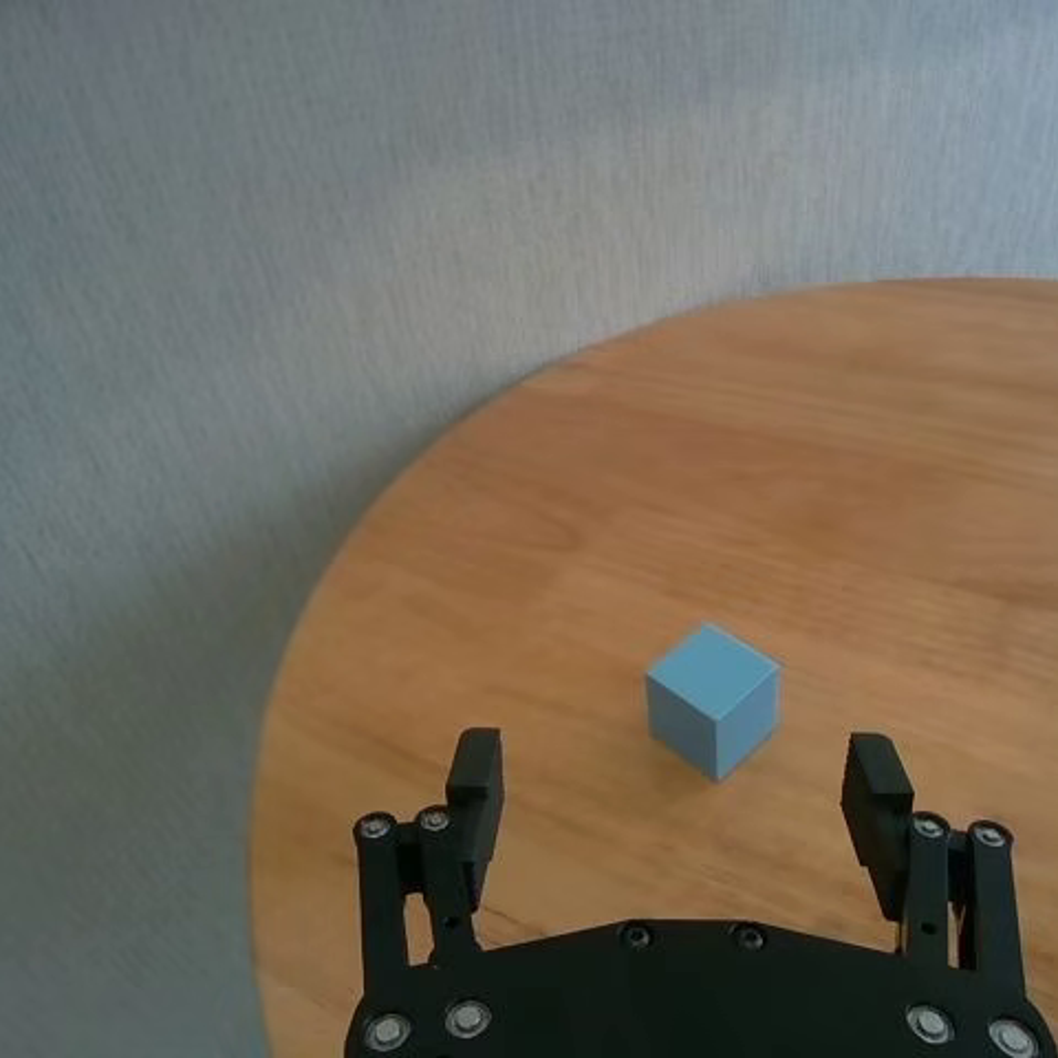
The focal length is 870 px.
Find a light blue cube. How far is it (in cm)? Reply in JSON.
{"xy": [710, 688], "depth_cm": 26.2}
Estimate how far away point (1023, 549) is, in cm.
34.5
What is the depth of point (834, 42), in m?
0.506
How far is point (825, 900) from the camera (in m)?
0.239
